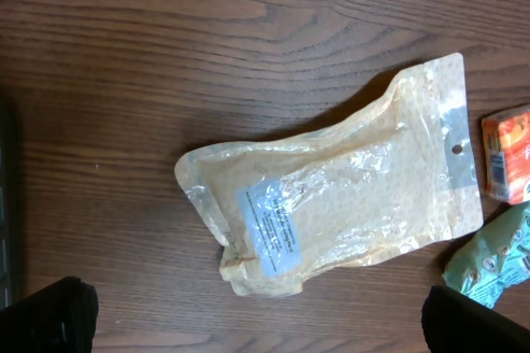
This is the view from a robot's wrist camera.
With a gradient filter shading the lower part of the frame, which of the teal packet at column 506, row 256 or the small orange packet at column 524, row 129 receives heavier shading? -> the teal packet
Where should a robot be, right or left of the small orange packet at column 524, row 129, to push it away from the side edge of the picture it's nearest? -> right
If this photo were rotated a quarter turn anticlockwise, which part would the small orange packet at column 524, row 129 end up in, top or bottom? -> top
